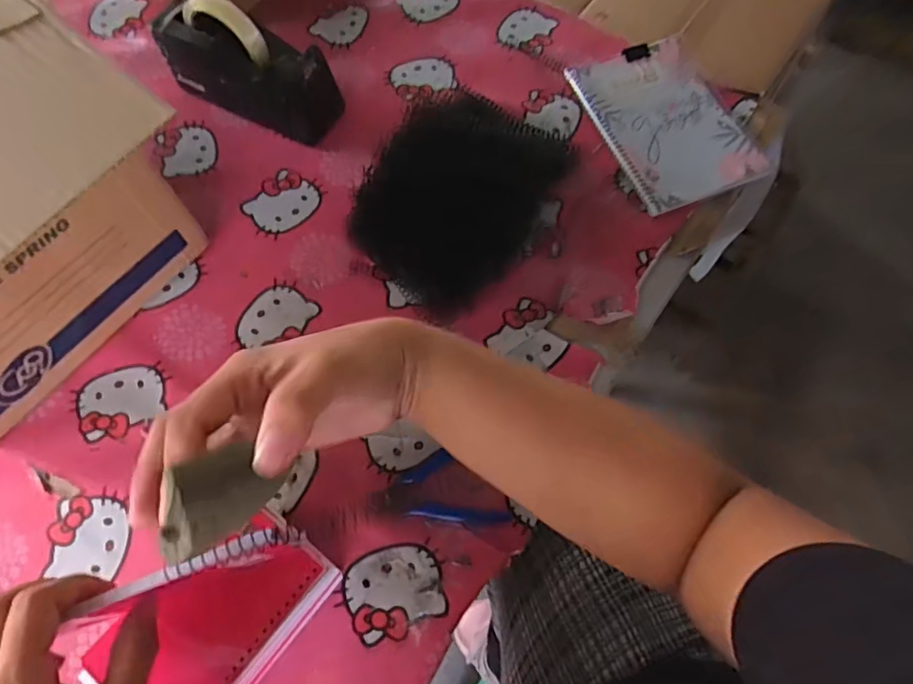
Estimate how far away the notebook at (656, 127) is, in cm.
67.8
